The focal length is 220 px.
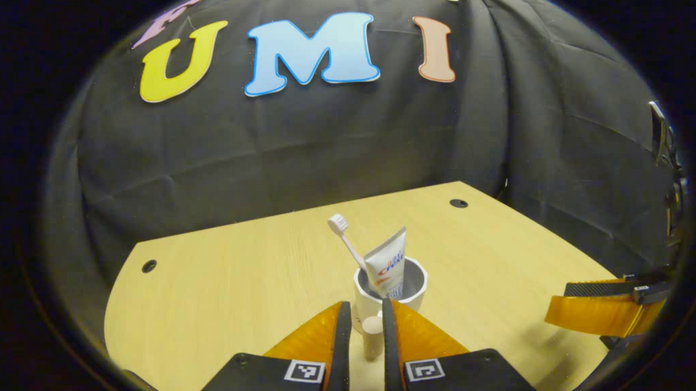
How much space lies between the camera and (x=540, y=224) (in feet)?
2.041

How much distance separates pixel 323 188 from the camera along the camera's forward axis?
2.247ft

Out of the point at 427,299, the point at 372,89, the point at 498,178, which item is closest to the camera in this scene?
the point at 427,299

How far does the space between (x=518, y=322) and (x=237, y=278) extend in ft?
1.712

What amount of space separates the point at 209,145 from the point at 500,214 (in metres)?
0.891

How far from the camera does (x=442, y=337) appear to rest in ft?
0.255

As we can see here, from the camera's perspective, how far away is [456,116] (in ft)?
2.260

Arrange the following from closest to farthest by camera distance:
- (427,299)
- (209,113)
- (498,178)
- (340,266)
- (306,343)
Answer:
(306,343)
(427,299)
(340,266)
(209,113)
(498,178)

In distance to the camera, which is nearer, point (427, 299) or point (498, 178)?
point (427, 299)

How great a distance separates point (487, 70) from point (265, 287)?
3.587 ft

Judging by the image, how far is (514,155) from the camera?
71.9 centimetres

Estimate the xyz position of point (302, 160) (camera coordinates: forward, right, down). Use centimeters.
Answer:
(63.9, -13.6, -12.1)

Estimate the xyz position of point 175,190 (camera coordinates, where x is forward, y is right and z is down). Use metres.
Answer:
(0.550, -0.575, -0.034)

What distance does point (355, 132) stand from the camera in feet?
2.136

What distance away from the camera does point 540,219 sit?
62.3cm

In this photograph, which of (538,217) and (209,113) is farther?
(538,217)

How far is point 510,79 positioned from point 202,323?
1.208 meters

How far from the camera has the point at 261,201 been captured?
25.56 inches

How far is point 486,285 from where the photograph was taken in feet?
0.994

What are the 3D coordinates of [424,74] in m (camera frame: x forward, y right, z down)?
(0.597, 0.249, -0.477)

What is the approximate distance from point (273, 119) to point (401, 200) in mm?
473

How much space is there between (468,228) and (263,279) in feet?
1.572
